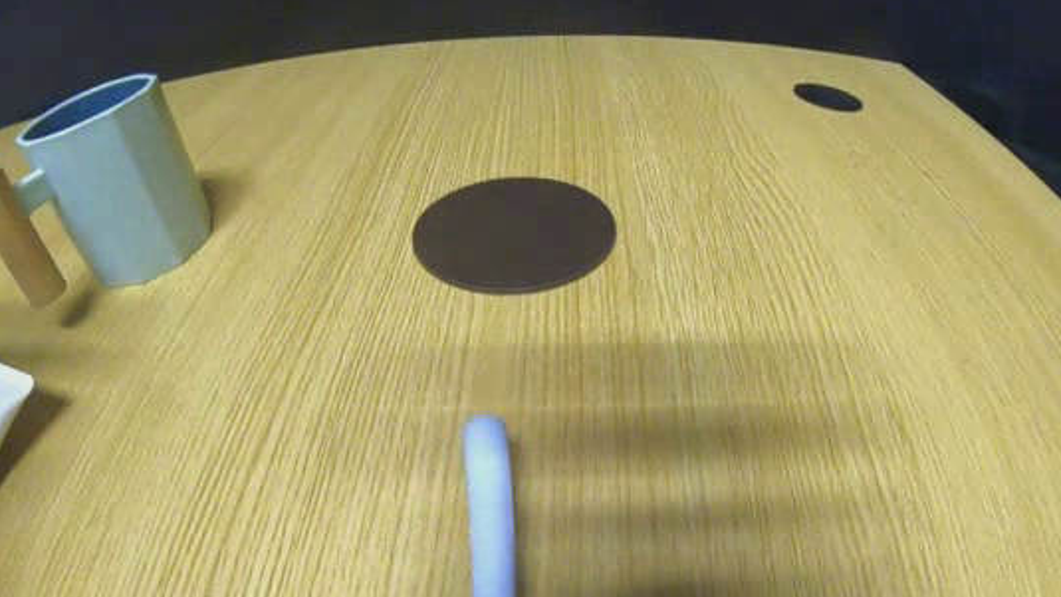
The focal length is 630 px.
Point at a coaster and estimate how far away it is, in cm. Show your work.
Pixel: (514, 233)
Endpoints: (411, 236), (615, 236)
Apparent size = 615 − 411 = 204 px
True size ≈ 8.6 cm
Distance from the camera = focal length × true size ÷ apparent size = 630 × 8.6 ÷ 204 = 26.6 cm
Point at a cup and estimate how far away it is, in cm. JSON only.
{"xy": [114, 181], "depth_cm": 22.2}
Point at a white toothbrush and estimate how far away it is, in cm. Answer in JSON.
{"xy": [488, 520], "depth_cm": 15.5}
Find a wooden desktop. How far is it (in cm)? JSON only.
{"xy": [829, 439], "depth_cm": 17.7}
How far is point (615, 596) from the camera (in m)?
0.153
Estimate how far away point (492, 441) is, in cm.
16.7
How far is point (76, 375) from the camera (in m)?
0.229
